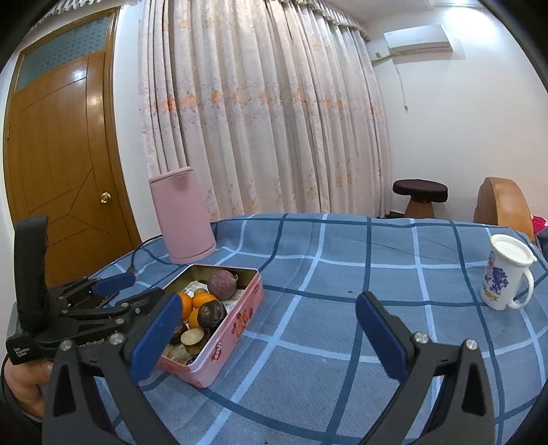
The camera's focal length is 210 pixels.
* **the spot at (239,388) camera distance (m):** 0.184
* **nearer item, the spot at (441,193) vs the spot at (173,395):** spot at (173,395)
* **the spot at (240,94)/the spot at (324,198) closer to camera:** spot at (240,94)
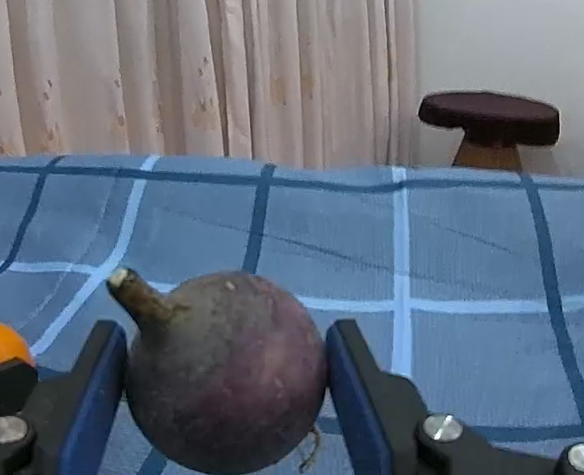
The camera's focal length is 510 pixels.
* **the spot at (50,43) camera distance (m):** 1.084
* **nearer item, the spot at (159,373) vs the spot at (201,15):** spot at (159,373)
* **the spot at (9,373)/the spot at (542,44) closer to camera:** spot at (9,373)
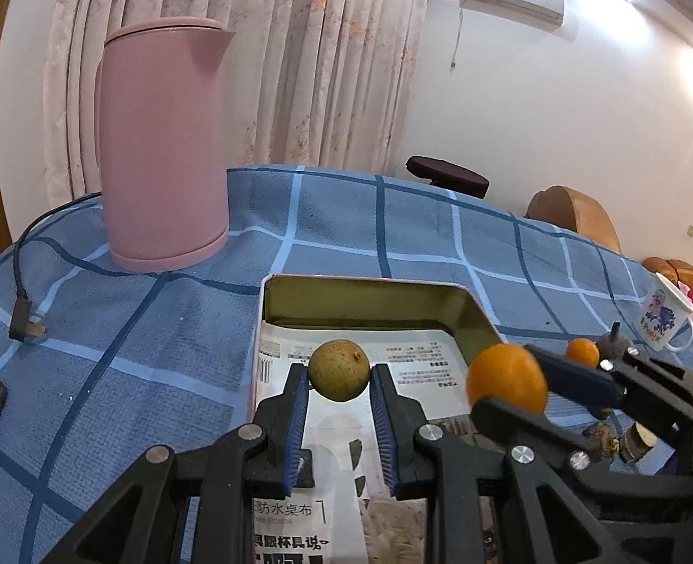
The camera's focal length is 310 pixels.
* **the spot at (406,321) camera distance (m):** 0.234
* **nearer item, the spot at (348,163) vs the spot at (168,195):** spot at (168,195)
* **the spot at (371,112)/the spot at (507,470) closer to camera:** spot at (507,470)
